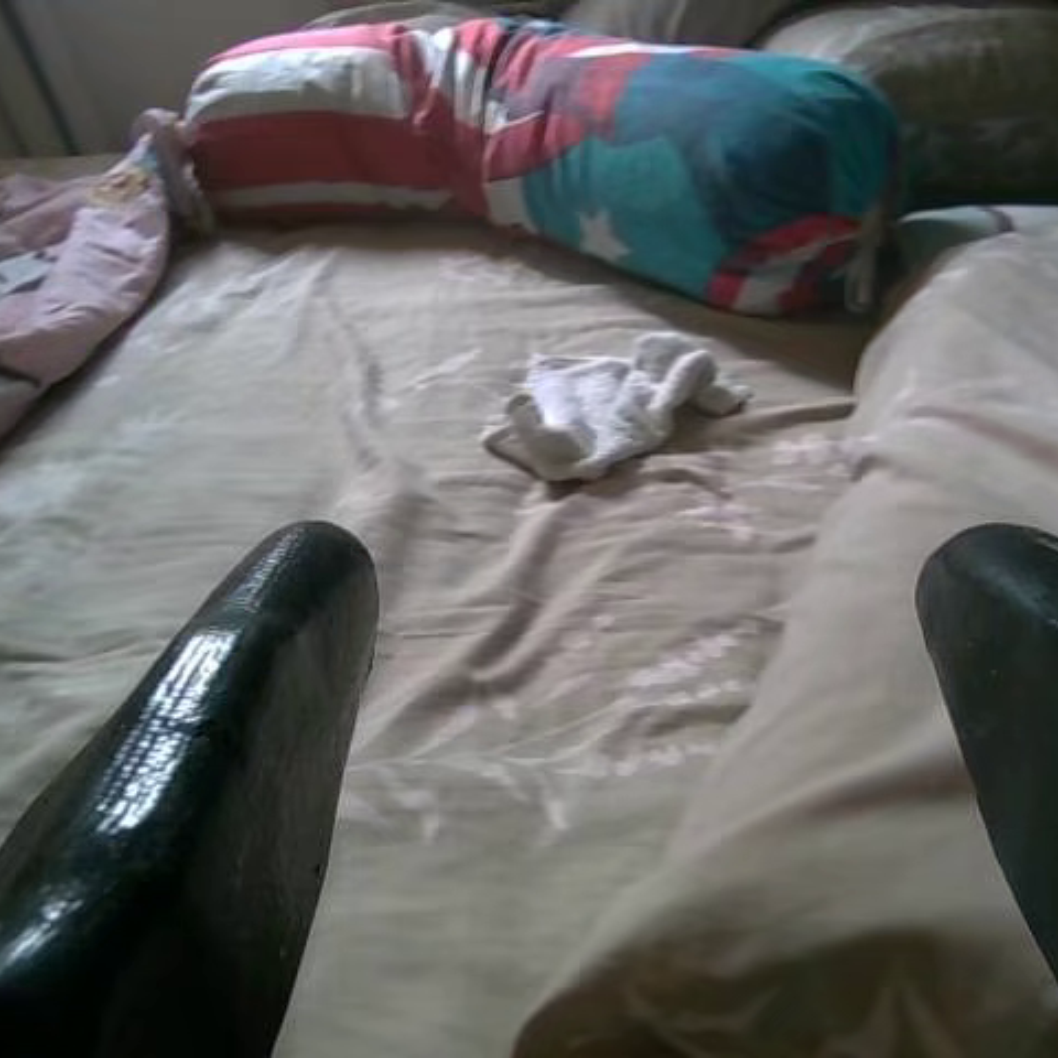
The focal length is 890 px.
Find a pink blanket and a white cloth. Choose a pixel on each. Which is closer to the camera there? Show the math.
Pink blanket: at (3, 274), depth ≈ 91.8 cm
White cloth: at (587, 413), depth ≈ 63.8 cm
Comparison: 63.8 < 91.8
Answer: white cloth
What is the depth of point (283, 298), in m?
0.86
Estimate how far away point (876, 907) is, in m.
0.24
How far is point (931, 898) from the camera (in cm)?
24.3
